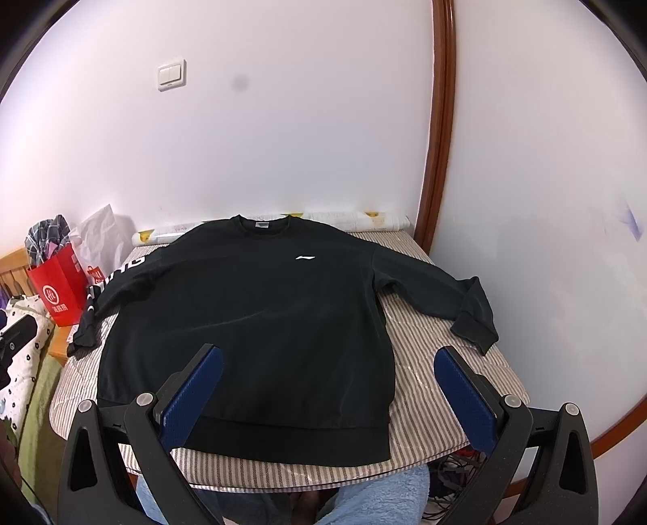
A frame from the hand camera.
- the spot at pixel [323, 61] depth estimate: 48.9 cm
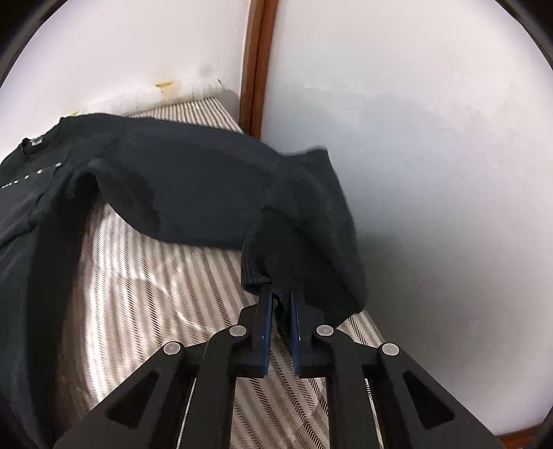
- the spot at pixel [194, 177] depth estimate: 19.2 cm
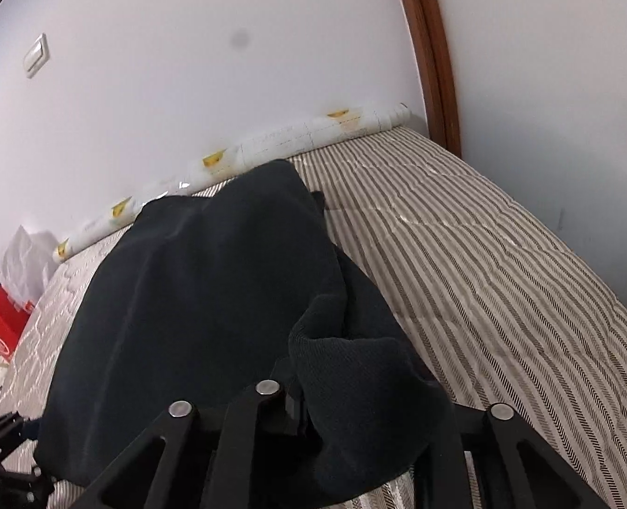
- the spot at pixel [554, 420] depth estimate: 8.9 cm
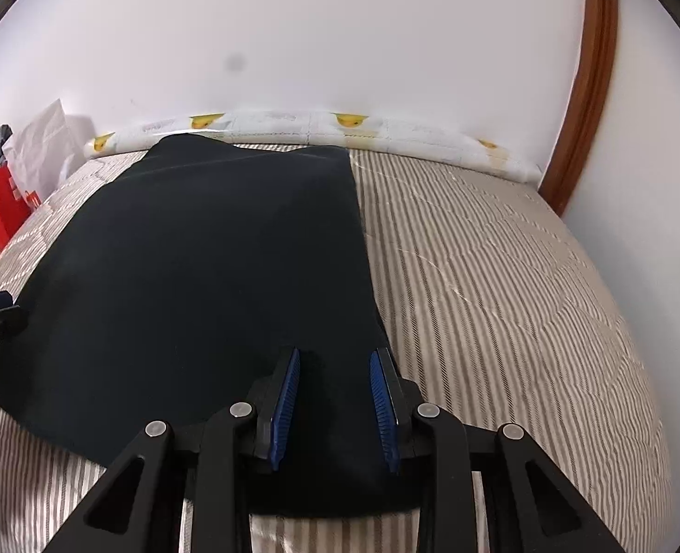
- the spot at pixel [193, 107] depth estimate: 39.5 cm
